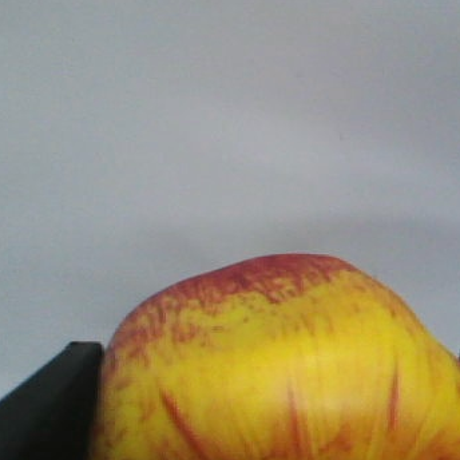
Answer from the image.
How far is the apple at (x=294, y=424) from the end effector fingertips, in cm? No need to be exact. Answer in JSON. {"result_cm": 4}
